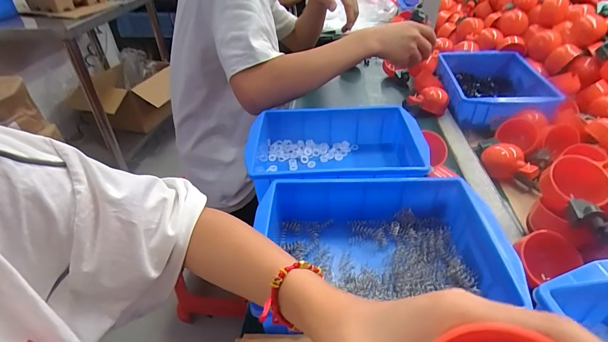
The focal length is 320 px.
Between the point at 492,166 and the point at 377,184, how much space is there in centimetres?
25.6

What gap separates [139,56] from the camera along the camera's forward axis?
163.2 centimetres

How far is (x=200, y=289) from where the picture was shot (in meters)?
0.993

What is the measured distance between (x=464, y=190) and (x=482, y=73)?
1.820 feet

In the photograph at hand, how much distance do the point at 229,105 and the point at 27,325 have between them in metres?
0.537

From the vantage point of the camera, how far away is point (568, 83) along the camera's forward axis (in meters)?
0.674

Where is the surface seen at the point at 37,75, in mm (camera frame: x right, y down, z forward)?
(-1191, -425, 1451)

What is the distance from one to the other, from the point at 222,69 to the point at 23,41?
1.368 meters

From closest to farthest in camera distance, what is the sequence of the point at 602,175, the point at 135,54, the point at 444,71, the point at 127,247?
the point at 127,247 < the point at 602,175 < the point at 444,71 < the point at 135,54

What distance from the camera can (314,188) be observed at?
16.30 inches

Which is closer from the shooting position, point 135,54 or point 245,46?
point 245,46

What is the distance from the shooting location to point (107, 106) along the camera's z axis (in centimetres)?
161.0

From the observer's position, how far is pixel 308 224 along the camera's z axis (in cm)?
43.4

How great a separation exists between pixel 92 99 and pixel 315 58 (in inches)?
42.81

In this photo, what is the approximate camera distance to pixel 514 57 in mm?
761

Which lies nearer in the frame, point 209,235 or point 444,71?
point 209,235

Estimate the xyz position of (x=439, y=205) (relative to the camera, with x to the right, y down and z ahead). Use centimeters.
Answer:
(17.3, 4.4, 41.4)

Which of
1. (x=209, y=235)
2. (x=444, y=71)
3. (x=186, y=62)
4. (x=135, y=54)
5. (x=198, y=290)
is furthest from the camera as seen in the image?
(x=135, y=54)

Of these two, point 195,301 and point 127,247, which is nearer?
point 127,247

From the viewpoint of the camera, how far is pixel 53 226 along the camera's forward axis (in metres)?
0.217

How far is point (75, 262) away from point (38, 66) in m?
1.661

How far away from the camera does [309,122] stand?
0.578 metres

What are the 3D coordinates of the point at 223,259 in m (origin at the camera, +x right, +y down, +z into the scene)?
(-0.069, 0.077, 0.281)
